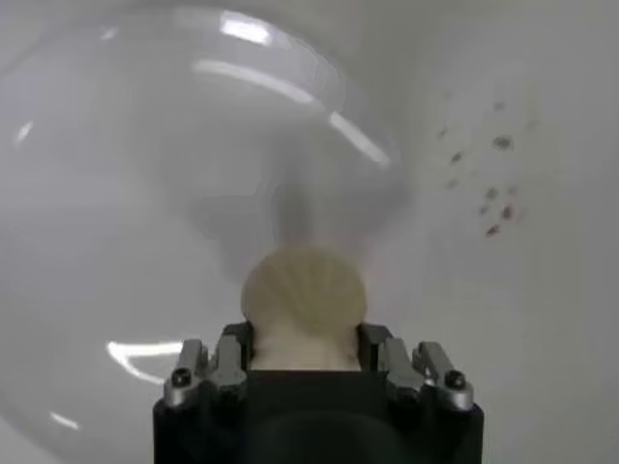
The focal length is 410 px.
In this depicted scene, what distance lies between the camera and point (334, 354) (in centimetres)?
21.1

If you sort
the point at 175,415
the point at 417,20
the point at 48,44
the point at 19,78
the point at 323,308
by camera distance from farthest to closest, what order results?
the point at 417,20
the point at 48,44
the point at 19,78
the point at 323,308
the point at 175,415

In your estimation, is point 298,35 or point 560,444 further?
point 560,444

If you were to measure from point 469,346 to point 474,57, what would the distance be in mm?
227

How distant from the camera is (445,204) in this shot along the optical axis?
32.7 cm

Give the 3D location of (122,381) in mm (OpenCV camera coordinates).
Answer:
(-131, 105, 281)

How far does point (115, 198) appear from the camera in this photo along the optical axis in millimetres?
283

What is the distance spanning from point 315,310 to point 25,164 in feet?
0.713

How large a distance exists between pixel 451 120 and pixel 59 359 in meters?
0.338

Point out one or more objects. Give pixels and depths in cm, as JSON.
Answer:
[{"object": "baozi", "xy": [304, 298], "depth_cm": 22.5}, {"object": "plate", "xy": [53, 227], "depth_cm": 27.5}]

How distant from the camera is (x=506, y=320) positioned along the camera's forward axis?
13.16 inches

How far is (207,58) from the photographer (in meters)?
0.283

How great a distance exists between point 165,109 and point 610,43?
14.21 inches

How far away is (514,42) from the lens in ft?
1.111

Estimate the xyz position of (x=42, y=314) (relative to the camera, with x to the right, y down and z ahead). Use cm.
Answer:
(-18.5, 5.7, 27.2)

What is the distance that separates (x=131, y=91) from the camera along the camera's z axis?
0.279 m

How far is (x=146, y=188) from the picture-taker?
0.287 meters

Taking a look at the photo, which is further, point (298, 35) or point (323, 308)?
point (298, 35)
